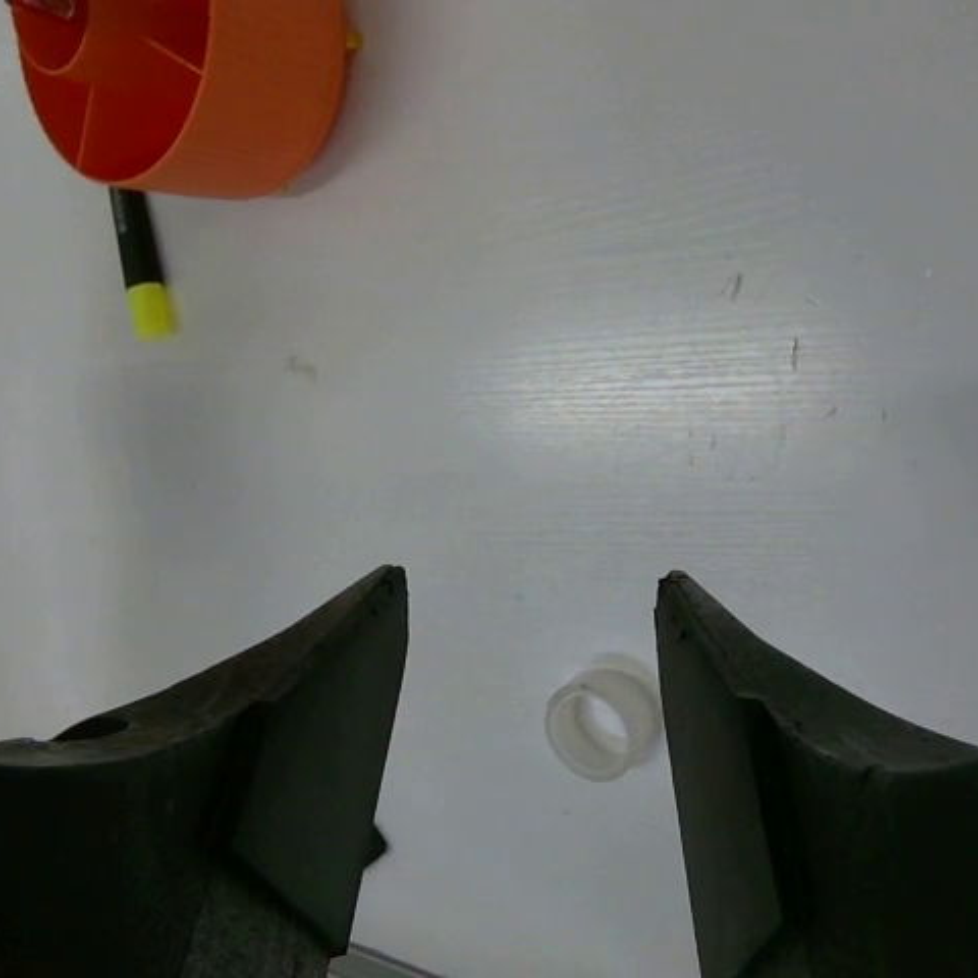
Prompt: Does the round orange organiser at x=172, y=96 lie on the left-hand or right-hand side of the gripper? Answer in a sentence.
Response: Horizontally, the round orange organiser at x=172, y=96 is offset from the gripper to the left.

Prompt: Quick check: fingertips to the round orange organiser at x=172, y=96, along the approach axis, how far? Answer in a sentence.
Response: The gripper's remaining advance to be level with the round orange organiser at x=172, y=96 is 30.3 cm.

